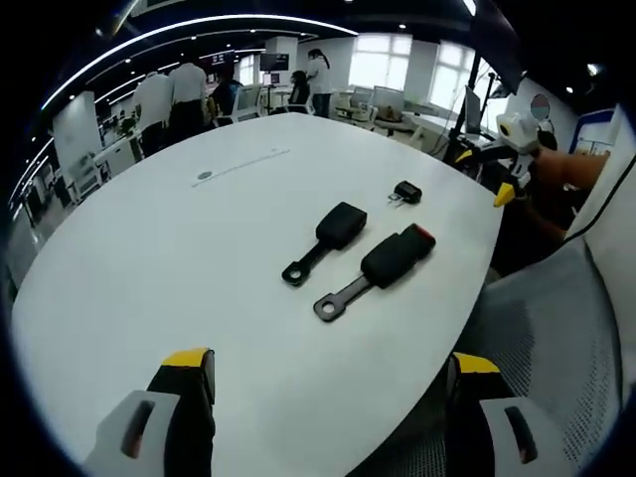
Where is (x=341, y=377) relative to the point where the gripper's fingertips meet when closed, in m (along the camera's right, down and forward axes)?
(0.011, 0.063, 0.065)

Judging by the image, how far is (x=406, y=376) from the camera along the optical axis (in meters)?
0.183

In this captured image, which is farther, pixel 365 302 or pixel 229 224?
pixel 229 224

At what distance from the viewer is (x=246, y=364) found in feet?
0.579

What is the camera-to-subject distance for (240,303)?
0.737 ft

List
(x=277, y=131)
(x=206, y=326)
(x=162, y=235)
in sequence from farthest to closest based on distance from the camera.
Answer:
(x=277, y=131), (x=162, y=235), (x=206, y=326)

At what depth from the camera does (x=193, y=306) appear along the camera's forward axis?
0.209 m

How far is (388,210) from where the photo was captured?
373 mm

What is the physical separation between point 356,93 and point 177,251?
4.066m

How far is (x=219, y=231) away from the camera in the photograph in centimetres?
29.9

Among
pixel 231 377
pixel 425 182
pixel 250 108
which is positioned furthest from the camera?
pixel 250 108

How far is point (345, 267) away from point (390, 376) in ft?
0.479

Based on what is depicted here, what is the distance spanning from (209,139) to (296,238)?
2.131ft

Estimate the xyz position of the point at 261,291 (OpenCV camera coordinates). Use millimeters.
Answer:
(-77, 46, 239)

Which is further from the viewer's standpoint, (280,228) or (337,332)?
(280,228)

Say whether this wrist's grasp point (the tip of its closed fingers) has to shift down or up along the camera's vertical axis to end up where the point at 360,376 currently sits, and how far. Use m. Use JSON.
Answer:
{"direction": "down", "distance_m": 0.064}

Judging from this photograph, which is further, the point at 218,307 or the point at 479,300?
the point at 479,300

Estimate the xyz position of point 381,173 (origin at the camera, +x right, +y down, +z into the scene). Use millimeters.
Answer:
(132, -194, 475)

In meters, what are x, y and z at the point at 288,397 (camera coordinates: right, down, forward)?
(-0.035, 0.134, 0.161)

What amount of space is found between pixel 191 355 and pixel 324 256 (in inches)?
8.56

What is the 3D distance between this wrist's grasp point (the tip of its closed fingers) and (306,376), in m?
0.089

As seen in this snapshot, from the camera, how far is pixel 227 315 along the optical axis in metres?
0.211

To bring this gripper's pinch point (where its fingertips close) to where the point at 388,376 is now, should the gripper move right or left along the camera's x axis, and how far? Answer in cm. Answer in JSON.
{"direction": "right", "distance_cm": 5.9}

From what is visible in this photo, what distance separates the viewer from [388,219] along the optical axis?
0.354 m

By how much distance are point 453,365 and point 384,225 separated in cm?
28.2

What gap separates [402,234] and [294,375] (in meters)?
0.236

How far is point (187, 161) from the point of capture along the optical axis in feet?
1.591
